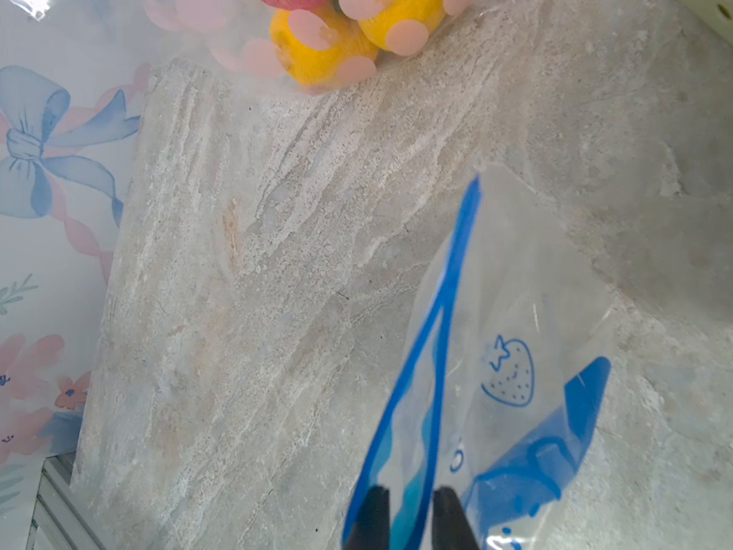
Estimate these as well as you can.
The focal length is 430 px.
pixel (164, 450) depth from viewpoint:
0.407 metres
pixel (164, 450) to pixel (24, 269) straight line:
0.263 metres
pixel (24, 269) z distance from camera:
0.510 metres
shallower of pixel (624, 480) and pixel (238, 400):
pixel (624, 480)
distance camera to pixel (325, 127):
0.318 metres
